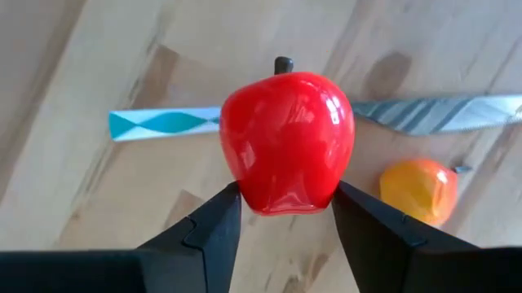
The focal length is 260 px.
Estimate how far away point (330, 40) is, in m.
0.132
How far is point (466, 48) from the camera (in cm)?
13.1
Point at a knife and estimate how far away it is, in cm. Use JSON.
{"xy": [440, 115], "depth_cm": 13.4}
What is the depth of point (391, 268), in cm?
6.5
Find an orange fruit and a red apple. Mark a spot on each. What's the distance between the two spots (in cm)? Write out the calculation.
Orange fruit: pixel (418, 189), depth ≈ 11.4 cm
Red apple: pixel (287, 142), depth ≈ 8.5 cm
Difference across the image ≈ 6.2 cm
Depth difference = 11.4 − 8.5 = 2.9 cm
Straight-line distance = √(difference across the image² + depth difference²) = √(6.2² + 2.9²) = 6.8 cm
